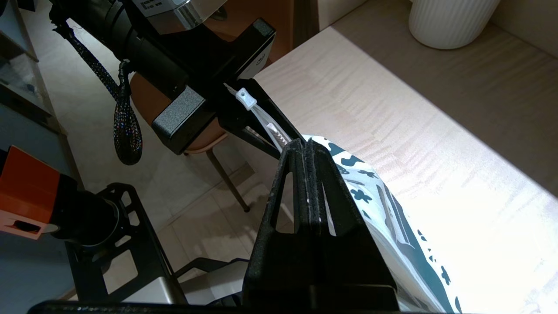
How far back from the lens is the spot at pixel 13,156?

Around 36.0 centimetres.

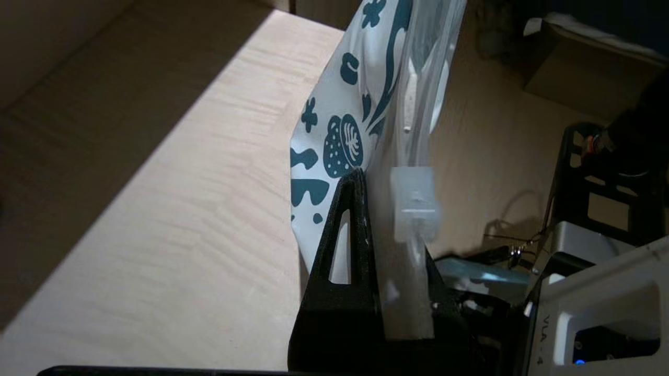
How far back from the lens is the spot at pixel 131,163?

Around 29.5 centimetres.

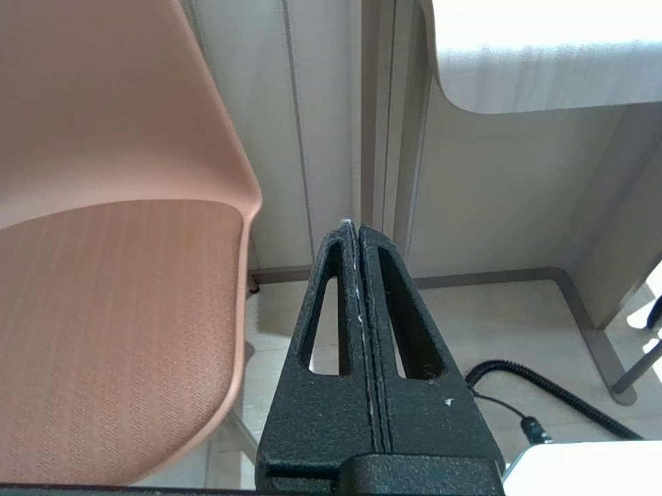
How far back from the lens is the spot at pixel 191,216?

Around 54.8 centimetres.

